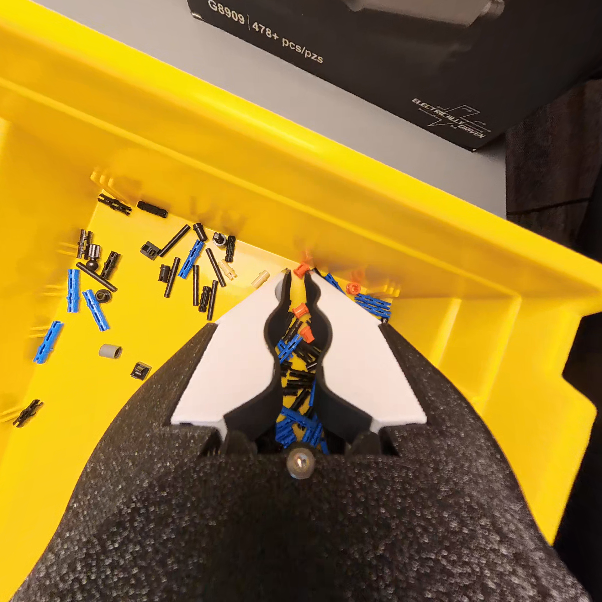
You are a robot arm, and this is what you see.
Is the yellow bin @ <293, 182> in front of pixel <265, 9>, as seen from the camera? Yep.
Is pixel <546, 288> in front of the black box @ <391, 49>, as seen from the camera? Yep.
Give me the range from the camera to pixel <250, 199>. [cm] 9.0
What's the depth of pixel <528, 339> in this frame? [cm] 8.5
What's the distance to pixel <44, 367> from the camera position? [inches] 5.5
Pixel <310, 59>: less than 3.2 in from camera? Nope.
